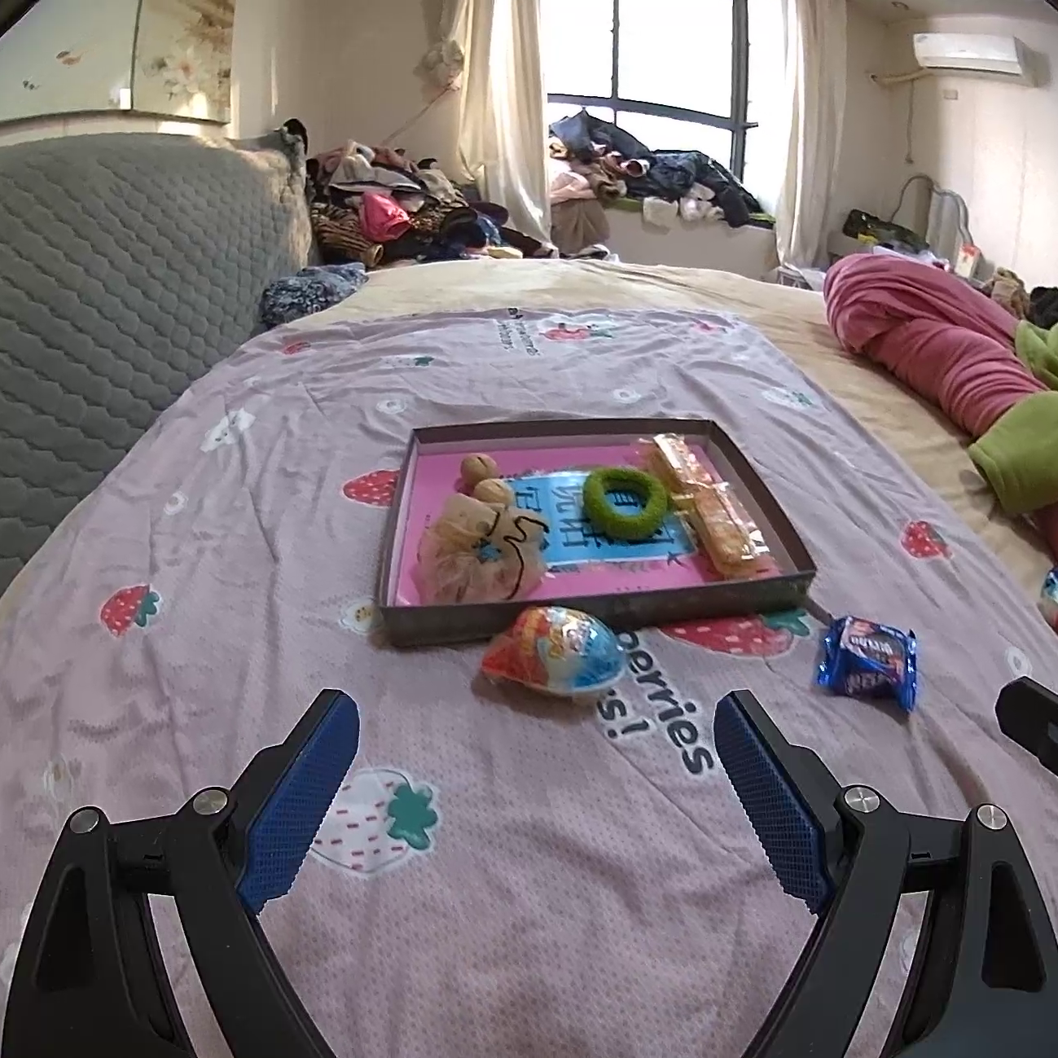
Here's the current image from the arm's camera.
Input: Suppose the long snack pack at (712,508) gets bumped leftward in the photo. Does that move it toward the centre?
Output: Yes
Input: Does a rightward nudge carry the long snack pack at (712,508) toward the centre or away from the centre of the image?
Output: Away from the centre
